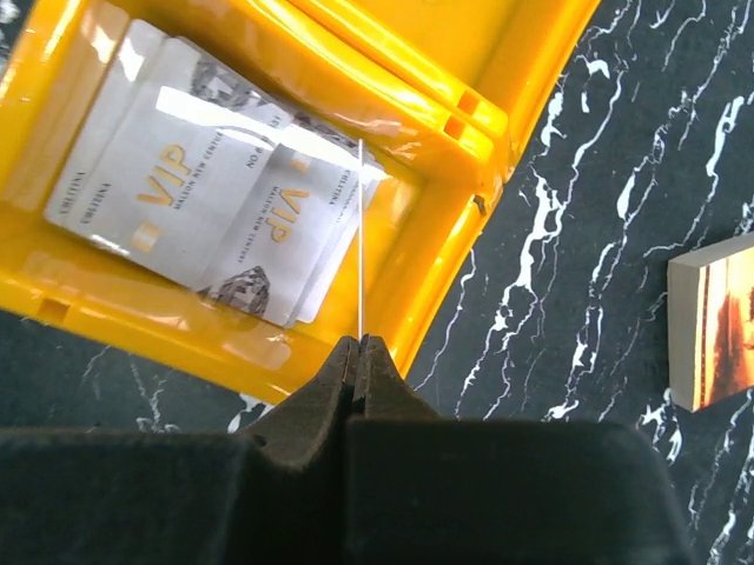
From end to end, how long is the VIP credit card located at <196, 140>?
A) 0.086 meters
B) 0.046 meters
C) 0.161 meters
A
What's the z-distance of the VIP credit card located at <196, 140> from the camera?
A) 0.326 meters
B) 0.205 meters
B
